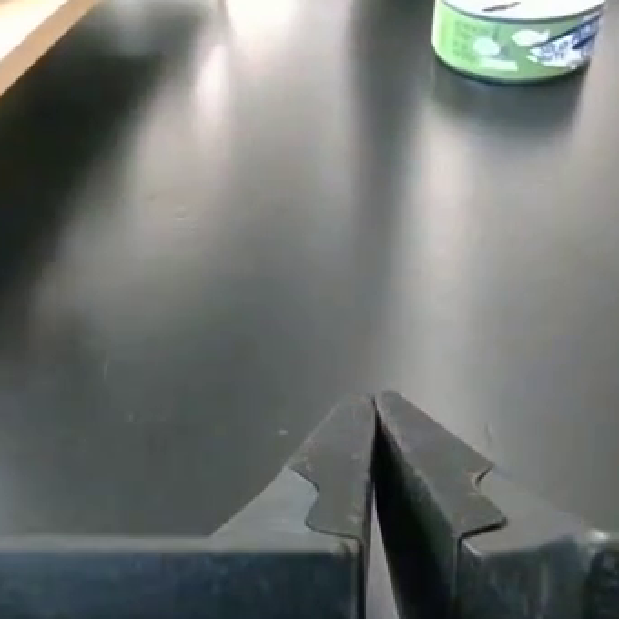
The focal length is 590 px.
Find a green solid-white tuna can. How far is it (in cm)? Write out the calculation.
Location: (514, 33)
Edge pixels: (434, 33), (596, 33)
Span in pixels = 596 - 434 = 162 px
Actual span ≈ 7.7 cm
Depth = focal length × actual span / span in pixels = 590 × 7.7 / 162 = 28.0 cm
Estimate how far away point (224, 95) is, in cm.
29.8
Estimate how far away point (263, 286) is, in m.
0.208
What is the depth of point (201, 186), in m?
0.248
